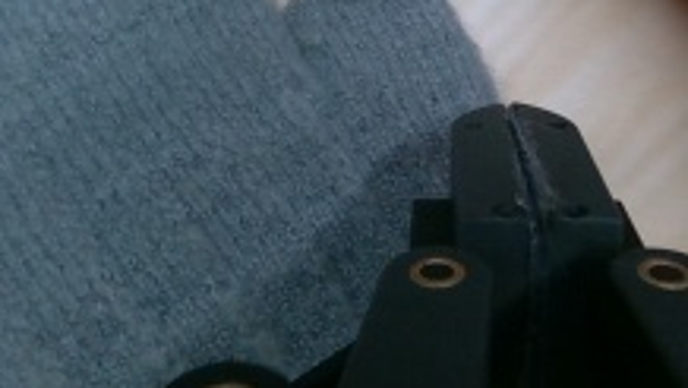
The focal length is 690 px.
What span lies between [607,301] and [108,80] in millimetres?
76

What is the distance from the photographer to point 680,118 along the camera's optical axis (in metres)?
0.120

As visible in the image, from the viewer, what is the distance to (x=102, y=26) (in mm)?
108

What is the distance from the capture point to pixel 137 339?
0.096 m

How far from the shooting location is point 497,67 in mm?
124

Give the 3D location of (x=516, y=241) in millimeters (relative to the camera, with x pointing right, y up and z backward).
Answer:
(20, -5, -76)

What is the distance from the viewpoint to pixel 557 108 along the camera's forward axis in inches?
4.78

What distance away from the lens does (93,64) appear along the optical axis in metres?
0.105

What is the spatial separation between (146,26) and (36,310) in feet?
0.142

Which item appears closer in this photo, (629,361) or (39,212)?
(629,361)

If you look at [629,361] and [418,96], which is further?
[418,96]

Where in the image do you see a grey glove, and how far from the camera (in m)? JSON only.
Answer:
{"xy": [77, 152], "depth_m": 0.102}

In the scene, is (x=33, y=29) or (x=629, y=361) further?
(x=33, y=29)

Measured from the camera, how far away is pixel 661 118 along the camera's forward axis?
120mm

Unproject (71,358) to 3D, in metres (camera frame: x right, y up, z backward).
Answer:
(-0.034, -0.020, -0.095)

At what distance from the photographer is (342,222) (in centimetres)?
9.9

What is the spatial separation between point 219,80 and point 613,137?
70 mm

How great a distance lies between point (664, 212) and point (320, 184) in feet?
0.203
